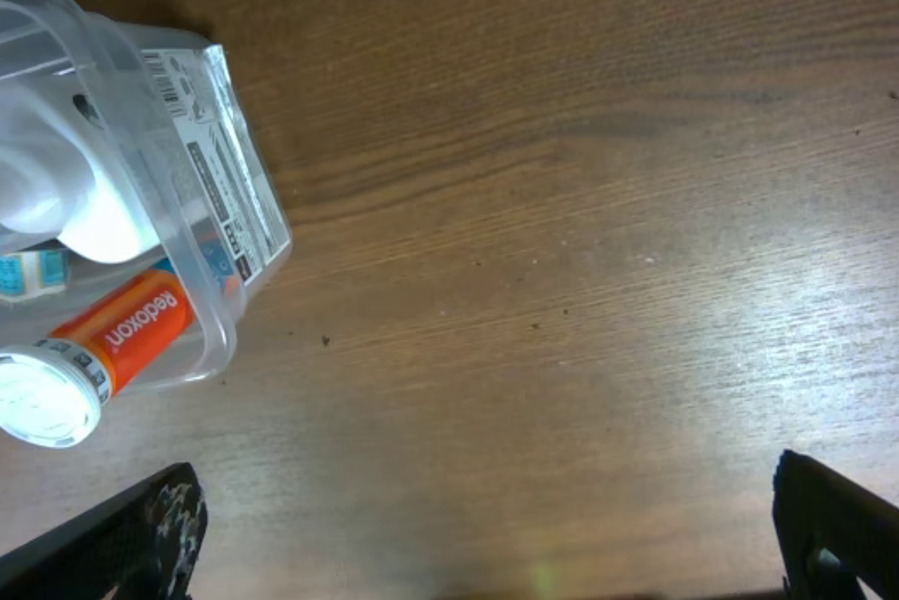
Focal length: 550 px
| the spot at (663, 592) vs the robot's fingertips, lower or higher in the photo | Lower |
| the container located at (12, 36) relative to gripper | Left: 13.9 cm, then up: 7.3 cm, then forward: 11.1 cm |
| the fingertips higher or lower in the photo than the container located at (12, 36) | Lower |
